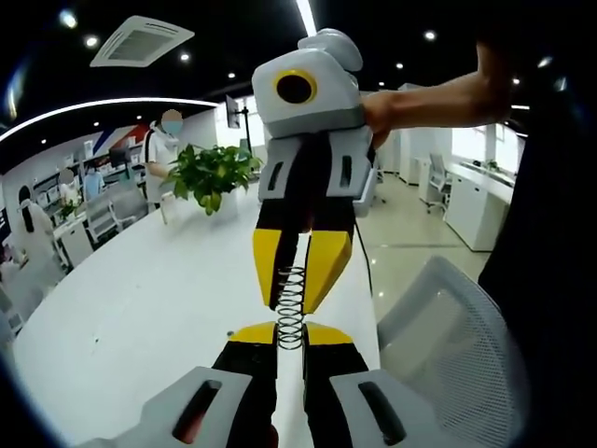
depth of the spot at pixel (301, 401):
19.9 cm
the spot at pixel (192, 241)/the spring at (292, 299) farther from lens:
The spot at pixel (192, 241)
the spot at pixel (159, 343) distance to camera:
27.4 cm
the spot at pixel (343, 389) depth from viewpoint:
4.7 cm
